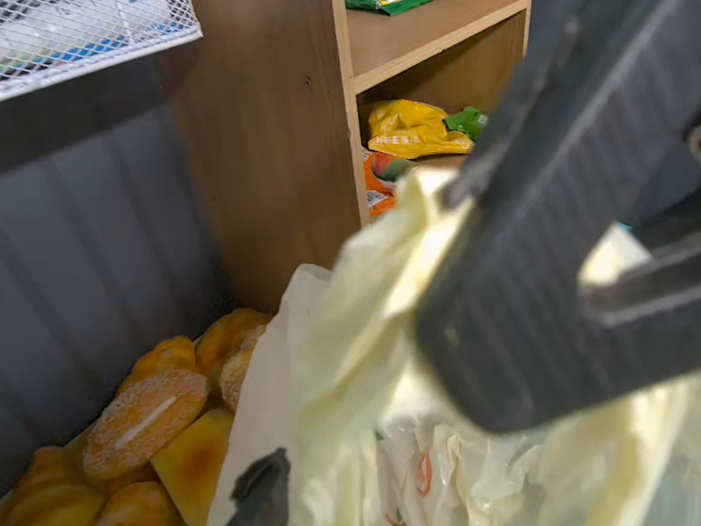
- If I'm looking through this camera, how far away is the spot at pixel column 140, row 406? Report lengths in cm.
- 43.5 centimetres
- Tell me the distance from the camera to the spot at pixel column 191, row 35. Report lengths in cm.
- 35.0 centimetres
- Between the spot at pixel column 252, row 323 and the spot at pixel column 35, row 364, which is at greater depth?
- the spot at pixel column 252, row 323
